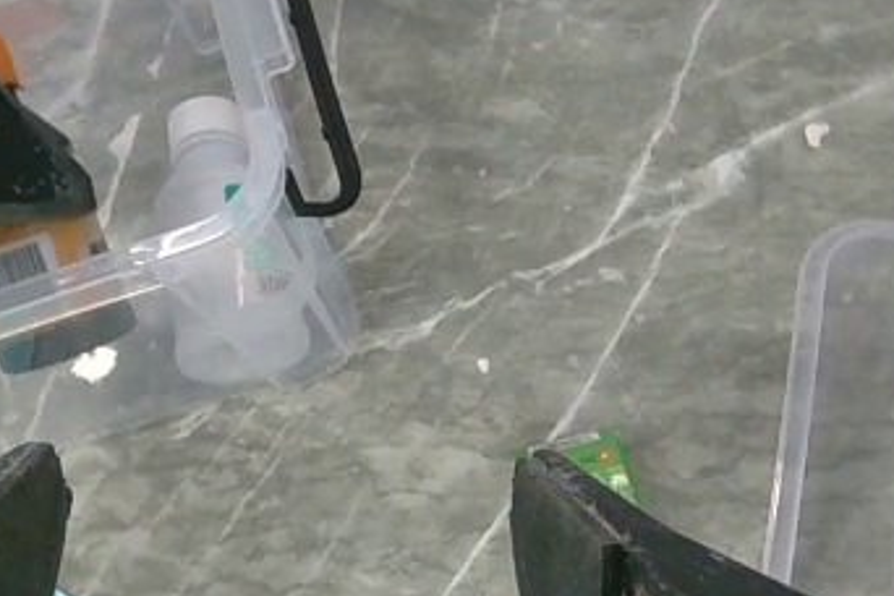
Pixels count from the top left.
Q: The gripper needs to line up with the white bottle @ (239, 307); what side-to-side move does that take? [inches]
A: left: 0.9 inches
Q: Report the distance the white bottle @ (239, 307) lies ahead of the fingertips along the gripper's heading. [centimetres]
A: 11.9 centimetres
